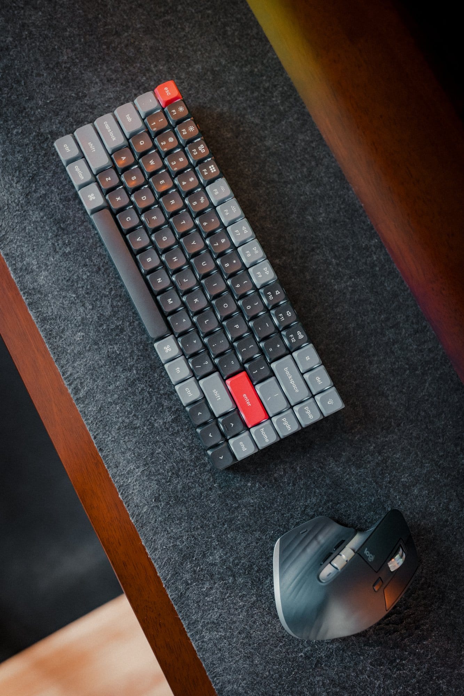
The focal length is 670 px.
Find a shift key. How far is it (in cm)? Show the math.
Position in the image: (93, 148)
Edges: (81, 126), (102, 169)
Apparent size = √((102 - 81)² + (169 - 126)²) = 48 px
Physical size ≈ 4.0 cm
Depth = focal length · physical size / apparent size = 670 · 4.0 / 48 = 55.8 cm
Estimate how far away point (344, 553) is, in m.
0.541
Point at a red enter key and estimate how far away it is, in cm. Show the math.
Position in the image: (246, 399)
Edges: (235, 375), (258, 422)
Apparent size = √((258 - 235)² + (422 - 375)²) = 52 px
Physical size ≈ 4.3 cm
Depth = focal length · physical size / apparent size = 670 · 4.3 / 52 = 55.4 cm
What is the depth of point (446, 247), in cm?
56.5
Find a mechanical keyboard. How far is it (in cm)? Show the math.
Position in the image: (197, 275)
Edges: (116, 108), (281, 437)
Apparent size = √((281 - 116)² + (437 - 108)²) = 368 px
Physical size ≈ 30.2 cm
Depth = focal length · physical size / apparent size = 670 · 30.2 / 368 = 55.0 cm
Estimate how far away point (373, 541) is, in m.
0.538
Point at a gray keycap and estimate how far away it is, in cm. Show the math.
Position in the image: (290, 379)
Edges: (280, 358), (301, 401)
Apparent size = √((301 - 280)² + (401 - 358)²) = 48 px
Physical size ≈ 3.9 cm
Depth = focal length · physical size / apparent size = 670 · 3.9 / 48 = 54.4 cm
